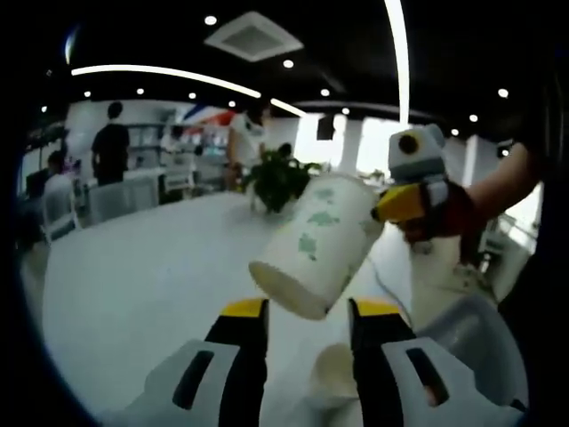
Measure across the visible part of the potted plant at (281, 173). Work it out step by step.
Actual size ≈ 24.2 cm
Edges: (261, 200), (294, 157)
Size in pixels = √((294 - 261)² + (200 - 157)²) = 54 px
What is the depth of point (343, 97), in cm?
403.5
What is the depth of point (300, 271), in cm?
9.1
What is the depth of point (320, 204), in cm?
11.7
